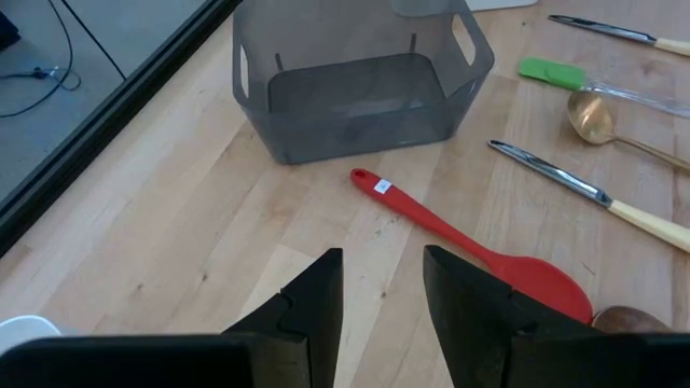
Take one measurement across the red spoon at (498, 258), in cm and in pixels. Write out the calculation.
Real span ≈ 18.6 cm
Edge pixels: (358, 187), (591, 306)
Span in pixels = √((591 − 358)² + (306 − 187)²) = 262 px
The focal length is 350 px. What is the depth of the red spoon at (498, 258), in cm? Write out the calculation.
Distance = focal length × real span / span in pixels = 350 × 18.6 / 262 = 24.8 cm
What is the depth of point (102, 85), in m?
1.595
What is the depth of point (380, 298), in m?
0.255
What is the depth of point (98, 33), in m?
1.787
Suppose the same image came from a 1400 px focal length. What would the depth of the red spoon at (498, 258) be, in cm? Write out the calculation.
Distance = focal length × real span / span in pixels = 1400 × 18.6 / 262 = 99.4 cm
